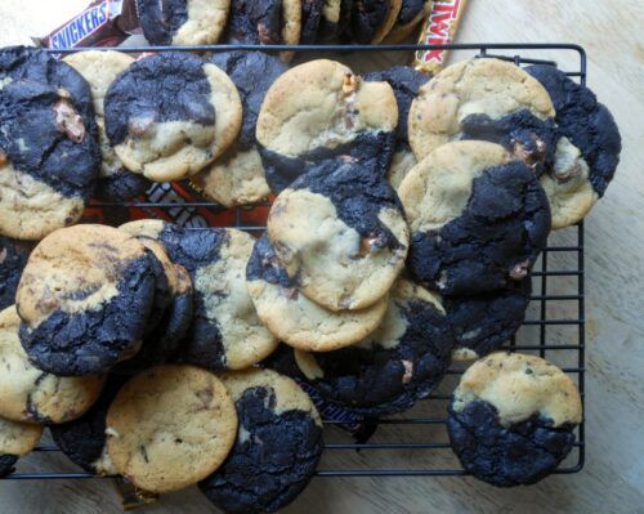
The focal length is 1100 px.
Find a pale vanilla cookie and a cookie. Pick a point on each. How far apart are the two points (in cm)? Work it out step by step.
Pale vanilla cookie: at (340, 235), depth ≈ 57.7 cm
Cookie: at (577, 147), depth ≈ 62.5 cm
Gap in the image plane ≈ 14.4 cm
Depth gap = 62.5 - 57.7 = 4.8 cm
Straight-line distance = sqrt(gap in the image plane^2 + depth gap^2) = sqrt(14.4^2 + 4.8^2) = 15.2 cm
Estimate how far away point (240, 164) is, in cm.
63.0
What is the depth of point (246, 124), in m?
0.625
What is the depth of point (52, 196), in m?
0.611
